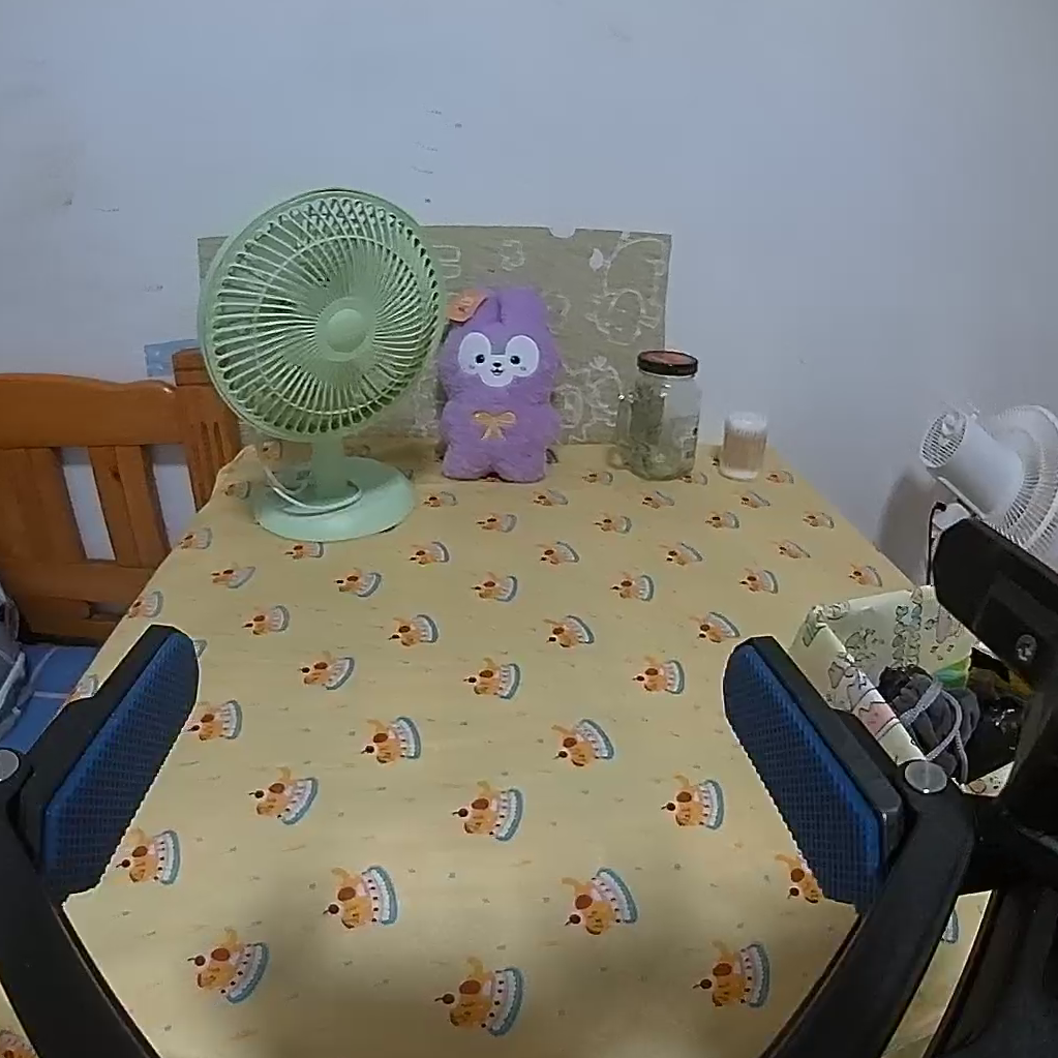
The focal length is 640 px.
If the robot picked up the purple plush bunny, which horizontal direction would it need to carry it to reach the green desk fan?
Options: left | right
left
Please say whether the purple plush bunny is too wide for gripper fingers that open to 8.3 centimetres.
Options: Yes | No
Yes
